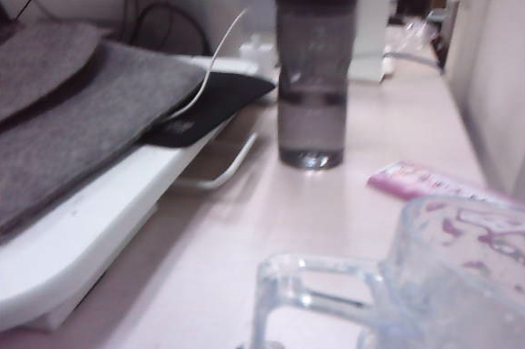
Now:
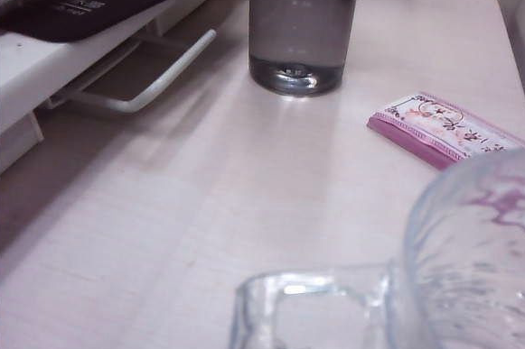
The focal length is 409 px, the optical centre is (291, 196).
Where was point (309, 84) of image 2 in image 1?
[322, 162]
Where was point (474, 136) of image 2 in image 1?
[441, 184]
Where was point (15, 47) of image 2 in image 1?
[152, 153]
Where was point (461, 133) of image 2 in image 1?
[431, 182]
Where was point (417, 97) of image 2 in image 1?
[399, 164]
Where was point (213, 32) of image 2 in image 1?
[255, 134]
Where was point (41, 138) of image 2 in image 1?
[155, 211]
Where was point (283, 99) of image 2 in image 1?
[306, 173]
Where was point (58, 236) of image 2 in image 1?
[183, 264]
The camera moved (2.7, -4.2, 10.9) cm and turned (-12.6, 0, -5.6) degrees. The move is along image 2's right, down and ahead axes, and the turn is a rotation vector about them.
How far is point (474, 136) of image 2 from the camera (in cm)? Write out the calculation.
In image 1: (441, 184)
Lens distortion: small
Corrected for the turn = (441, 184) rotated by (12.6, 0, 5.6) degrees = (450, 107)
Shift in y = 107 − 136 = -29 px
Pixels from centre = 107 − 196 = -89 px
Depth = (focal length × move down − pixels from centre × move ahead) / shift = (409 × (-4.2) − (-89) × 10.9) / (-29) = (-1717.8 − (-970.1)) / (-29) = -747.7 / (-29) = 25.8 cm
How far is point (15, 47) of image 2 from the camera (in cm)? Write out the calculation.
In image 1: (152, 153)
Lens distortion: small
Corrected for the turn = (152, 153) rotated by (12.6, 0, 5.6) degrees = (154, 44)
Shift in x = 154 − 15 = 139 px
Pixels from centre = 154 − 291 = -137 px
Depth = (focal length × move right − pixels from centre × move ahead) / shift = (409 × 2.7 − (-137) × 10.9) / 139 = (1104.3 − (-1493.3)) / 139 = 2597.6 / 139 = 18.7 cm
